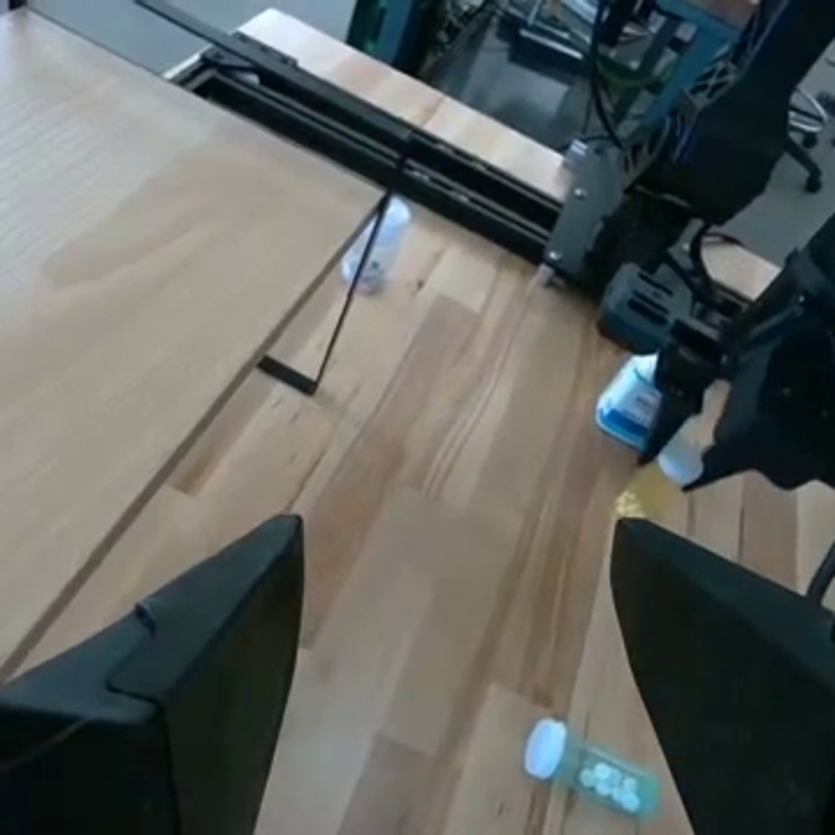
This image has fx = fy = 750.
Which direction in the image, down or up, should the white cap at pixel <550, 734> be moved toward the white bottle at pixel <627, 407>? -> up
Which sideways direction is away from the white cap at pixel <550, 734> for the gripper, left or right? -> left
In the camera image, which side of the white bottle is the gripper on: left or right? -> left
